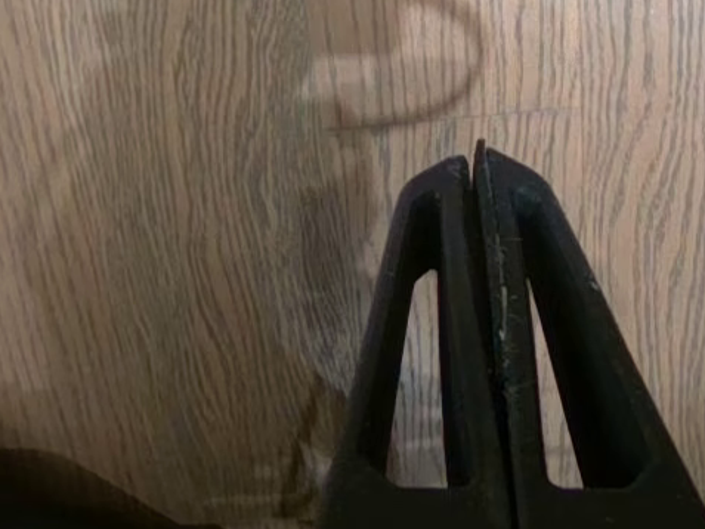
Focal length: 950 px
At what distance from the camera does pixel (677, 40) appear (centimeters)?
43.5
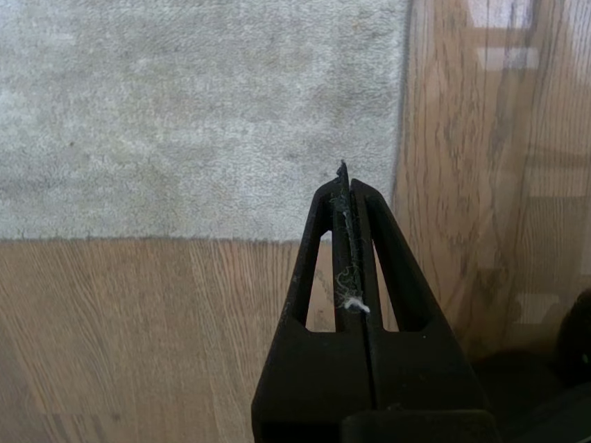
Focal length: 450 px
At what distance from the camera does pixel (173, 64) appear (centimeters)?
42.9
